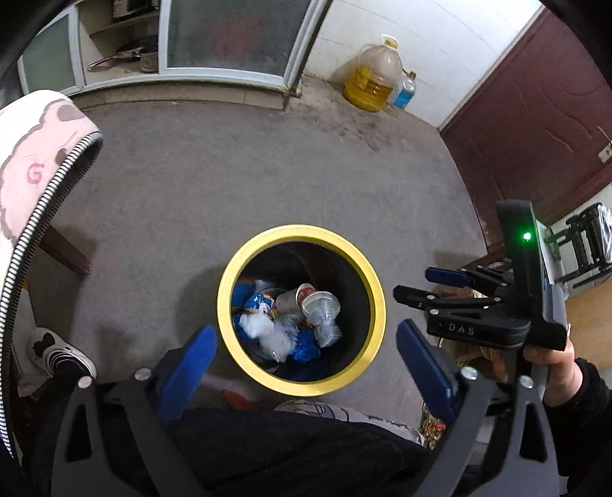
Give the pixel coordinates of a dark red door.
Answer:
(536, 126)

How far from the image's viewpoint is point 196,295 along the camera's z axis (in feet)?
1.779

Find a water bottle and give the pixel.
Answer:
(404,90)

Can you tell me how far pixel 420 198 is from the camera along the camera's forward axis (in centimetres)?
95.4

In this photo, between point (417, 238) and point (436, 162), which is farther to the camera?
point (436, 162)

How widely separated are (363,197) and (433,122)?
1218mm

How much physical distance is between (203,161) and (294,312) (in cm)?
57.9

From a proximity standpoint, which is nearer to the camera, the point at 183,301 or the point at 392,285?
the point at 183,301

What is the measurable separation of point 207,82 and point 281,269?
34.24 inches

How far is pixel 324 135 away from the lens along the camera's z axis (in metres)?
0.912

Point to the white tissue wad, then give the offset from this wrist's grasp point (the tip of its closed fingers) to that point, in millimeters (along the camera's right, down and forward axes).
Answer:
[267, 329], offset (-77, 101, 320)

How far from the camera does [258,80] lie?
28.77 inches

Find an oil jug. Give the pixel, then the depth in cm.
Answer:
(373, 82), 96.9 cm

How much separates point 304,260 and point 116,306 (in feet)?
1.660

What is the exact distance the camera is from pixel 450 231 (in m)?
0.950

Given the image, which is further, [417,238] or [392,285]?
[417,238]

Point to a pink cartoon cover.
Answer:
(34,164)

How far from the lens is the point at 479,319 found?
0.419ft

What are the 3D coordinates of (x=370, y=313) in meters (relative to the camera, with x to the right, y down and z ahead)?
(0.113, 0.094, 0.400)

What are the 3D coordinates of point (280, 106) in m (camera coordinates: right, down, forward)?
(-0.112, -0.683, 0.875)

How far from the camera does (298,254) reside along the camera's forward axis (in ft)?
1.485

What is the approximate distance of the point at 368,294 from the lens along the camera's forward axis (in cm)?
40.9
